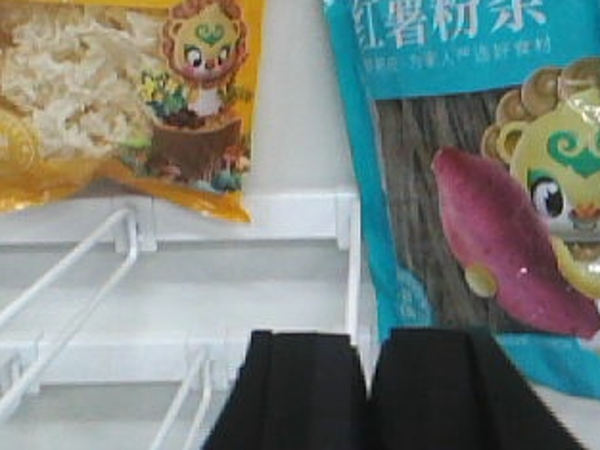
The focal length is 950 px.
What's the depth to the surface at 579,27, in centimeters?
Approximately 45.8 cm.
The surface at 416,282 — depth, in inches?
22.1 in.
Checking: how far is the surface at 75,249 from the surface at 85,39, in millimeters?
Around 148 mm, point to point.
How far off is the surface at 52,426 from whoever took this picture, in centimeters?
It's about 70.1 cm away.
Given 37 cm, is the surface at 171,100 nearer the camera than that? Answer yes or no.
no
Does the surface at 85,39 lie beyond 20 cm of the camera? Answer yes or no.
yes
